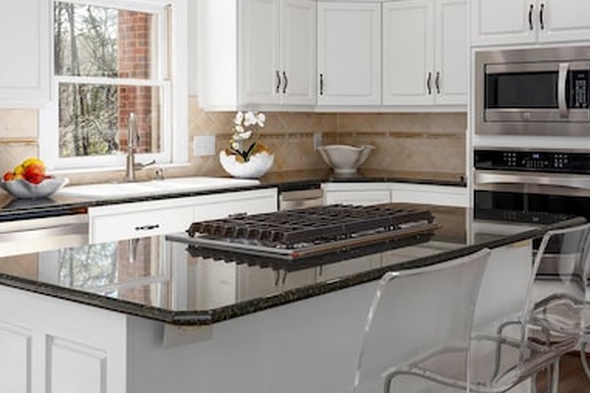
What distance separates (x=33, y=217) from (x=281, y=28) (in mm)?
2343

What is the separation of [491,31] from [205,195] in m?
1.92

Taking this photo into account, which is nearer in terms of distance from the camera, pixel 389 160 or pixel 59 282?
pixel 59 282

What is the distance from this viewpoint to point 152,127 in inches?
210

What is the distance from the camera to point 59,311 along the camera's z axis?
204cm

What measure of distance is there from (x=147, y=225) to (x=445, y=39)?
2.37 meters

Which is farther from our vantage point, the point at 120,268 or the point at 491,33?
the point at 491,33

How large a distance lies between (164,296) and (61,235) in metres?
2.15

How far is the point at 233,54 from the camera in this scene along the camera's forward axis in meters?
5.20

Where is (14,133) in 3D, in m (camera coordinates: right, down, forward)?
(-1.45, -0.33, 4.44)

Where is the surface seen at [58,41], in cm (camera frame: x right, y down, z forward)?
(-133, -88, 478)

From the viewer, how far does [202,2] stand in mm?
5341

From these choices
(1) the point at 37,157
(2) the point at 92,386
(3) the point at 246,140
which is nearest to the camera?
(2) the point at 92,386

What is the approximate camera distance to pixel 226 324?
83.5 inches

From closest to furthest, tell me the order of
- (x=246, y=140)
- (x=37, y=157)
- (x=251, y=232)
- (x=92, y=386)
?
1. (x=92, y=386)
2. (x=251, y=232)
3. (x=37, y=157)
4. (x=246, y=140)

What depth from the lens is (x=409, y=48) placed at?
18.4 ft

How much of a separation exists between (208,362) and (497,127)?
3.22 meters

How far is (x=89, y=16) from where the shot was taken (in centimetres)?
492

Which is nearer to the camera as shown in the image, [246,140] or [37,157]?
[37,157]

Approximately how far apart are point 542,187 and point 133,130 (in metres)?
2.39

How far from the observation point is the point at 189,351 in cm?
203

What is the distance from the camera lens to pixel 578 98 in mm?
4532

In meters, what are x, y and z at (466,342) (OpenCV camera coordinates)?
(0.40, 0.34, 1.97)
